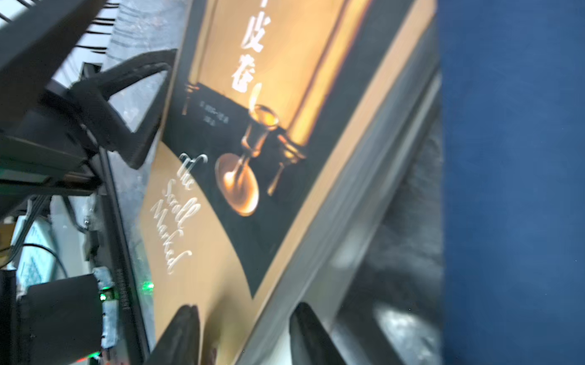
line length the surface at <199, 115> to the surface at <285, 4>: 7 cm
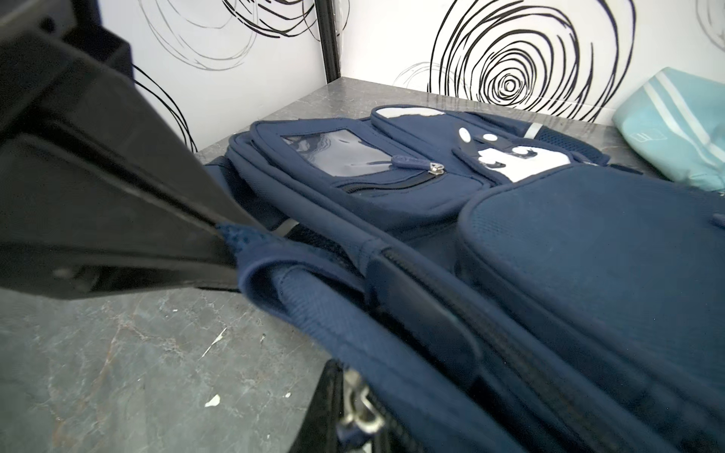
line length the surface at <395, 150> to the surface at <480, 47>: 38 cm
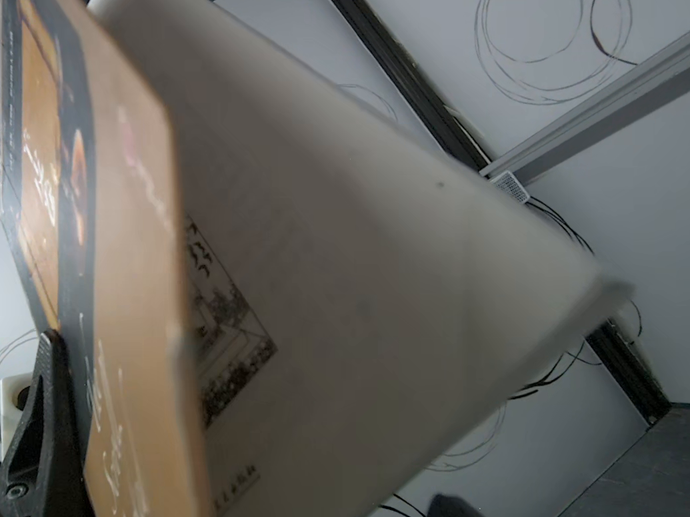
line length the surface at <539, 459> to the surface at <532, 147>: 45 cm
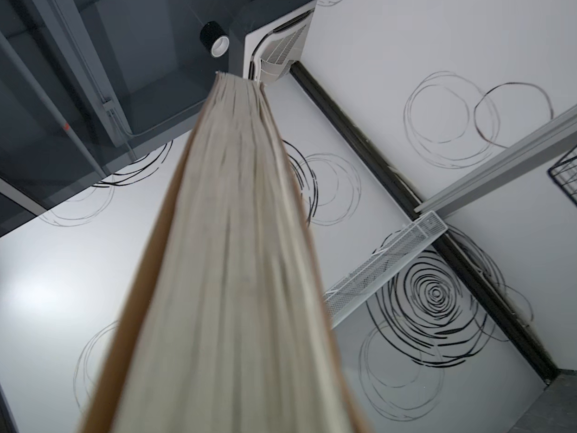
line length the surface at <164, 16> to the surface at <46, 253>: 271 cm
